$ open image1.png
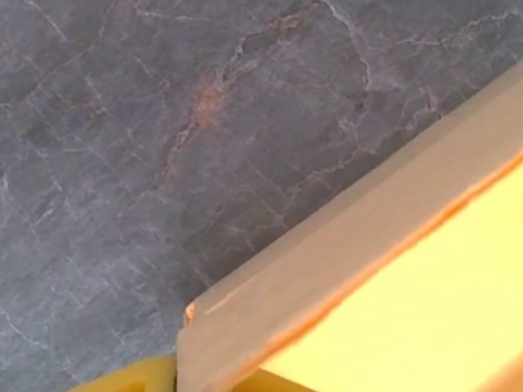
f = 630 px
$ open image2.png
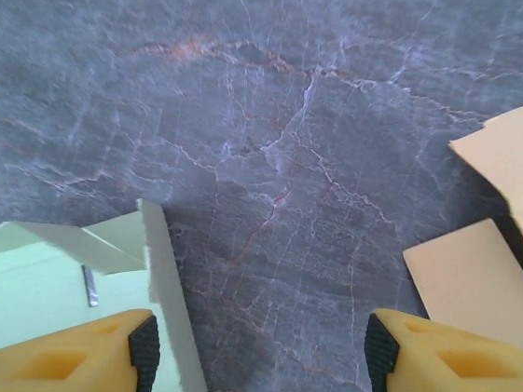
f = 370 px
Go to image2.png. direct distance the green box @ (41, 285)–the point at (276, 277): 0.115 m
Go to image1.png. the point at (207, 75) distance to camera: 0.236 m
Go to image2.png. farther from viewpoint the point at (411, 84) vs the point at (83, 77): the point at (83, 77)
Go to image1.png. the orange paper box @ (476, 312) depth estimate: 0.223 m
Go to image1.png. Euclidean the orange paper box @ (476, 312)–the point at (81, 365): 0.137 m
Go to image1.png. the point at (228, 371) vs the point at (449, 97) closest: the point at (228, 371)
